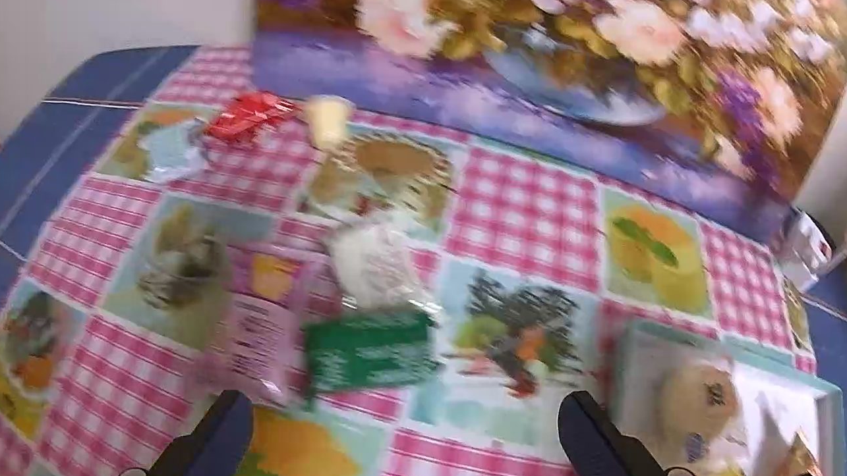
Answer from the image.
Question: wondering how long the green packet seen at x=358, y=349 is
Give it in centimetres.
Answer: Somewhere around 7.2cm.

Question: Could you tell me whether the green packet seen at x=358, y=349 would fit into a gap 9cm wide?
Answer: yes

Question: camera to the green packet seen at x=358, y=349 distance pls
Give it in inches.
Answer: That's 8.7in.

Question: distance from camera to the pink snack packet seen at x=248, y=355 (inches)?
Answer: The depth is 8.2in.

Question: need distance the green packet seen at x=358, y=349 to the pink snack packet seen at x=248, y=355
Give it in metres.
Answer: About 0.061m, straight-line.

